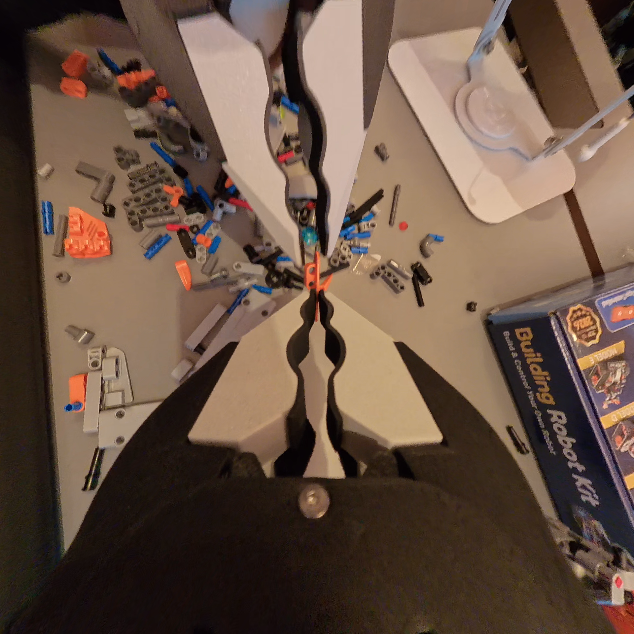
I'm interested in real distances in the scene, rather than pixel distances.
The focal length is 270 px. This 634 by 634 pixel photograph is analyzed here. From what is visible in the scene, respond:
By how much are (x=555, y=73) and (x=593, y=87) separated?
6.3 cm

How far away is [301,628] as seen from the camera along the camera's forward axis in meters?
0.036

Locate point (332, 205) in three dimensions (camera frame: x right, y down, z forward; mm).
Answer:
(8, -56, 134)

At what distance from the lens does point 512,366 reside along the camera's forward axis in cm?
23.5

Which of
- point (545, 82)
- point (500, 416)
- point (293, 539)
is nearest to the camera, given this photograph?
point (293, 539)

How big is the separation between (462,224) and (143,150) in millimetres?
296

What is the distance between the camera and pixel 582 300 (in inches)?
8.10

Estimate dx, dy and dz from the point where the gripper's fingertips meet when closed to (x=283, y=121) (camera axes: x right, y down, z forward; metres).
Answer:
(-0.032, -0.167, 0.095)

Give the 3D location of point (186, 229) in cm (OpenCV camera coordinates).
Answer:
(-10.0, -6.7, 20.4)

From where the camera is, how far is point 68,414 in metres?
0.173

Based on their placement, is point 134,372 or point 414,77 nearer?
point 134,372

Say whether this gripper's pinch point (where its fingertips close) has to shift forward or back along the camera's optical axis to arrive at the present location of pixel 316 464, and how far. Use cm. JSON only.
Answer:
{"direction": "forward", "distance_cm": 4.8}

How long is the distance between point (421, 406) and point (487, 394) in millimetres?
216

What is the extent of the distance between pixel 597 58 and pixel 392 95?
347 mm

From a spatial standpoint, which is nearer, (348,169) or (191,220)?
(348,169)

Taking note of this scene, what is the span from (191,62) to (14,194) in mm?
178

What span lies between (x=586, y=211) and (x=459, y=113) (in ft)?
0.619

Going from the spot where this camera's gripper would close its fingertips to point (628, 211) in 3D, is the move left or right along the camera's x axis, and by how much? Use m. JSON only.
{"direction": "right", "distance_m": 0.382}

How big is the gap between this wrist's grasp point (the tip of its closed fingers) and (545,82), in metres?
0.443

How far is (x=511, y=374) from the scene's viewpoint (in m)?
0.239

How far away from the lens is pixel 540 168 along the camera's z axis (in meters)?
0.302

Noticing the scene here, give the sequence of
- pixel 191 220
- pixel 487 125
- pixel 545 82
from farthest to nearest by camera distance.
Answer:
pixel 545 82, pixel 487 125, pixel 191 220

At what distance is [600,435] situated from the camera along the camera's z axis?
18.7 cm

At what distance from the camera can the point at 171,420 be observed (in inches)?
2.67

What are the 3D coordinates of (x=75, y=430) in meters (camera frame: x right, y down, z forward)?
(-0.157, 0.073, 0.173)

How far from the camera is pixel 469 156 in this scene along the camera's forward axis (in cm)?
28.3
